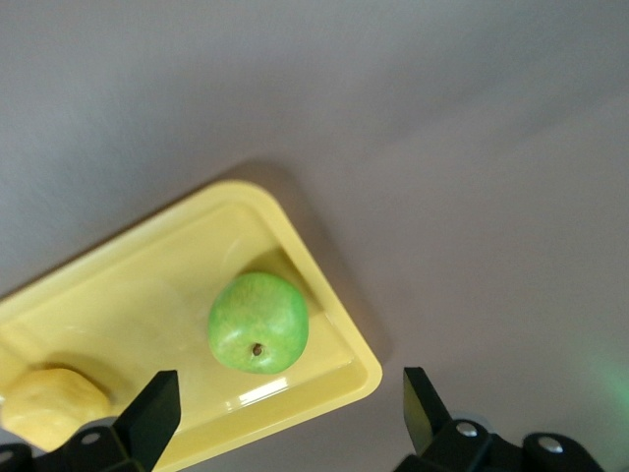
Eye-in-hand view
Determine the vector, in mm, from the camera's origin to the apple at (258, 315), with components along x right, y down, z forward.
(-44, 58, 286)
